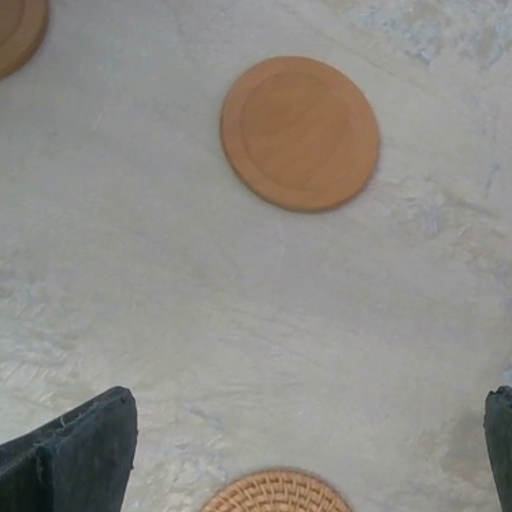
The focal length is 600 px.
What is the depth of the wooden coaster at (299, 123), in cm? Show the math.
Real span ≈ 9.0 cm
Edges: (241, 75), (357, 192)
Span in the image = sqrt((357 - 241)^2 + (192 - 75)^2) = 165 px
Distance = focal length * real span / span in the image = 600 * 9.0 / 165 = 32.7 cm
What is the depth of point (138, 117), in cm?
31.4
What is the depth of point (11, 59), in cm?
29.4
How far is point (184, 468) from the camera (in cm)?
29.9
